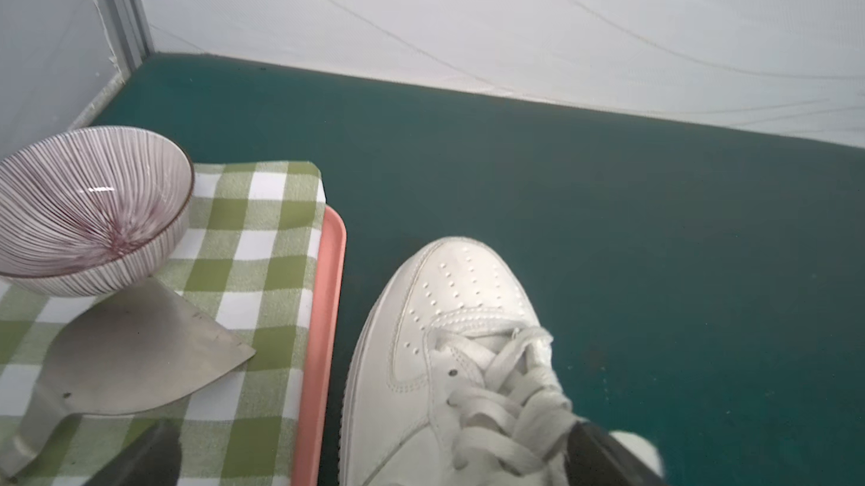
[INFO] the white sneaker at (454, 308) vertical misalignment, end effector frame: down by 3.1 centimetres
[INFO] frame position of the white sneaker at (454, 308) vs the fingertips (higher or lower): higher
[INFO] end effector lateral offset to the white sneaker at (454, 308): right by 3.6 centimetres
